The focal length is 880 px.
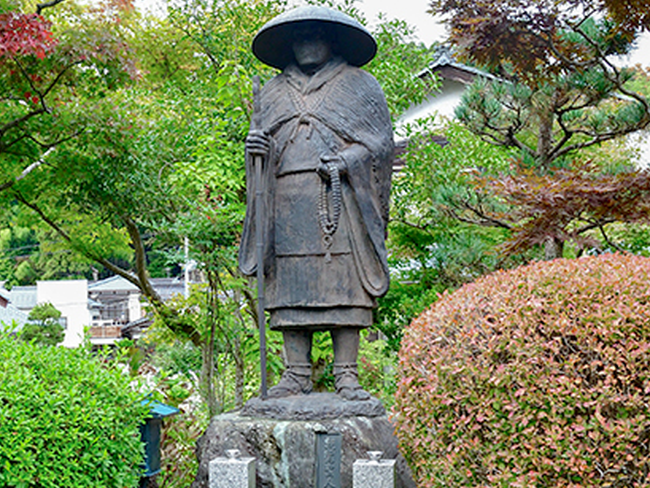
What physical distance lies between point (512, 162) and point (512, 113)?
0.85 m

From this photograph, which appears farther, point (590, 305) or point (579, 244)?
point (579, 244)

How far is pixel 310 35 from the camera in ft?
19.1

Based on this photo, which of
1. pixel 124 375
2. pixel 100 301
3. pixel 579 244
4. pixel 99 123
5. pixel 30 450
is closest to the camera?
pixel 30 450

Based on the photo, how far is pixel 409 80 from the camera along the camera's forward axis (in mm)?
8950

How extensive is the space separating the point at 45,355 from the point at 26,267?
31.4m

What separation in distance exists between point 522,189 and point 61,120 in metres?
4.43

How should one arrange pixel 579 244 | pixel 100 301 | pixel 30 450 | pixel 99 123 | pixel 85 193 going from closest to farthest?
pixel 30 450, pixel 579 244, pixel 99 123, pixel 85 193, pixel 100 301

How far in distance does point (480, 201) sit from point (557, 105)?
138cm

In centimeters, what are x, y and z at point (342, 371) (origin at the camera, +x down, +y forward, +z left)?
(82, 568, -11)

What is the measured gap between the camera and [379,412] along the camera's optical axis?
537 cm

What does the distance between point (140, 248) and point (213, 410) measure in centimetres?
311

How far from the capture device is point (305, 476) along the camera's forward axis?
16.7 feet

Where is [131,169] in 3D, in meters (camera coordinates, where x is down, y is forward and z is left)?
(-0.75, 8.82, 1.96)

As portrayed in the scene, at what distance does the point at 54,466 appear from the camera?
11.3ft

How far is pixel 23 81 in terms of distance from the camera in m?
7.80

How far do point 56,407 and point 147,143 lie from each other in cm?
531

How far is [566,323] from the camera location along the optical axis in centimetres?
339

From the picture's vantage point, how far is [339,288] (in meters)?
5.63

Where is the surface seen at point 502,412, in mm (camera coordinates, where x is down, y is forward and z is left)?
(636, 3348, -664)

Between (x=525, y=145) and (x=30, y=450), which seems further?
(x=525, y=145)

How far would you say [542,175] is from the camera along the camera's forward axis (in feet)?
21.1

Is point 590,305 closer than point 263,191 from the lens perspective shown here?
Yes
